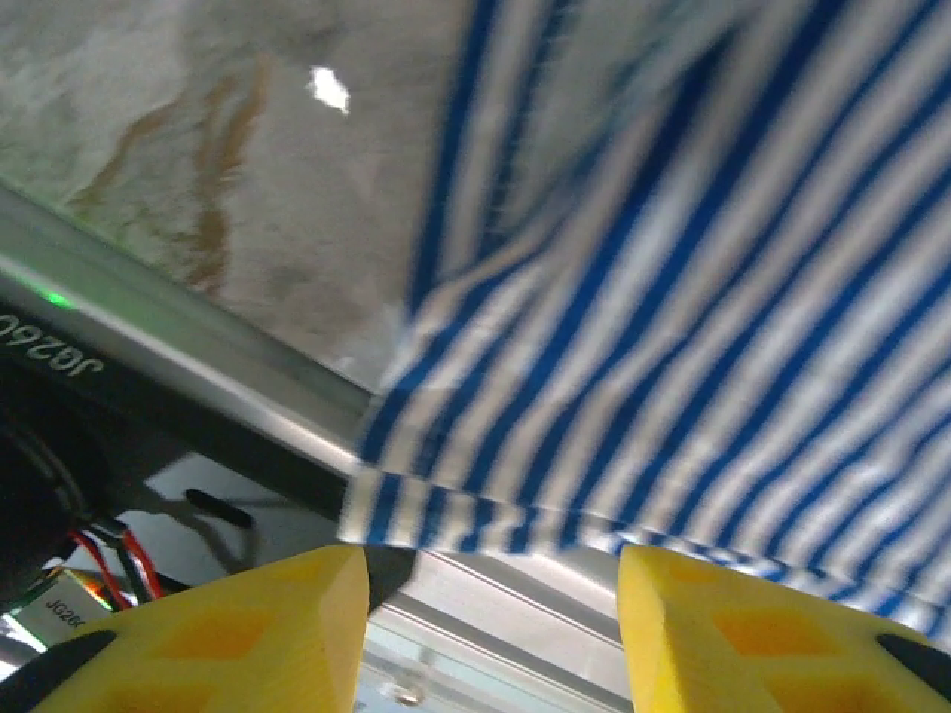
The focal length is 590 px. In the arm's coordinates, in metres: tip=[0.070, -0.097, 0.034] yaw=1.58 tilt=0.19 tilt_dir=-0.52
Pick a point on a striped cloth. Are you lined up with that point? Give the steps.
Striped cloth: at (678, 342)
Spot straight below the gripper: (502, 472)
Gap right in the image ≈ 0.028 m
Gap up in the image ≈ 0.030 m
Image right, in the arm's axes = (cos(yaw), sin(yaw)) = (cos(1.58), sin(1.58)) = (-0.009, 1.000)
Image up, in the arm's axes = (-sin(yaw), cos(yaw)) = (-1.000, -0.009)
Move = gap right × image right + gap up × image up = 0.028 × (-0.009, 1.000) + 0.030 × (-1.000, -0.009) = (-0.030, 0.028) m
Target = tip + move = (0.070, -0.097) + (-0.030, 0.028) = (0.040, -0.069) m
Distance to move = √((-0.030)² + 0.028²) = 0.041 m
Lined up (within 0.02 m)? 0.041 ≥ 0.02, so no
